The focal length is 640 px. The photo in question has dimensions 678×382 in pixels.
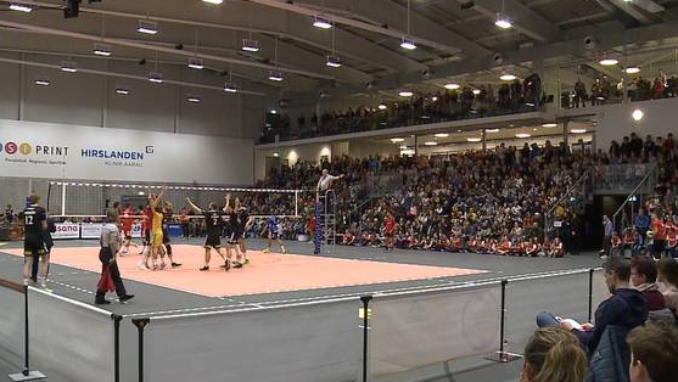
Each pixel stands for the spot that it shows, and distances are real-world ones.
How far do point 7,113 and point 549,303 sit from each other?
37542 mm

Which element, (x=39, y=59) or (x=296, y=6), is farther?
(x=39, y=59)

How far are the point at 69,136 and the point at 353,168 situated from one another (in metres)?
17.7

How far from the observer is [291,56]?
3750cm

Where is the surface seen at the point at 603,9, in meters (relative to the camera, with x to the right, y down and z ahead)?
(11.26, -7.75, 27.52)

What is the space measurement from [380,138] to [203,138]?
12.8 meters

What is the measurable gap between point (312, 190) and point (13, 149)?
58.1 ft

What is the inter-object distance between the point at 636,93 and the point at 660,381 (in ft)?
93.8

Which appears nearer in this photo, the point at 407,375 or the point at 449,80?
the point at 407,375

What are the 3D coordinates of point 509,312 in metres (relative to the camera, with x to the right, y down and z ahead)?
(2.16, 1.54, 8.13)

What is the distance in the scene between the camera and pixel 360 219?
34.8m

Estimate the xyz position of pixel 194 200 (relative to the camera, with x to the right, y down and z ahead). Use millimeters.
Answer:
(-9884, 626, 43880)

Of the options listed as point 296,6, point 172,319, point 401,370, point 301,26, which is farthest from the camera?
point 301,26

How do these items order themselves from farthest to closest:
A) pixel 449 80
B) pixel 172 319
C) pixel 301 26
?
pixel 449 80, pixel 301 26, pixel 172 319

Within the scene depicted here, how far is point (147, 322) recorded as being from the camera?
5.17 m

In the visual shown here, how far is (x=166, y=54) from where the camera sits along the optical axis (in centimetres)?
3983

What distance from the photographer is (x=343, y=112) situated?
45.2m

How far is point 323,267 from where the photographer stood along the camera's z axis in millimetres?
19374

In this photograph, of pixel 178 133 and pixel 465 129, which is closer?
pixel 465 129

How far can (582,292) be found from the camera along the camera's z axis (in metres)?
9.23

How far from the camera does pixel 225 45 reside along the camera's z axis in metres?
34.8

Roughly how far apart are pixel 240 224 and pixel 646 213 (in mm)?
15436

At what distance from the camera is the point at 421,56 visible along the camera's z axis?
3652cm
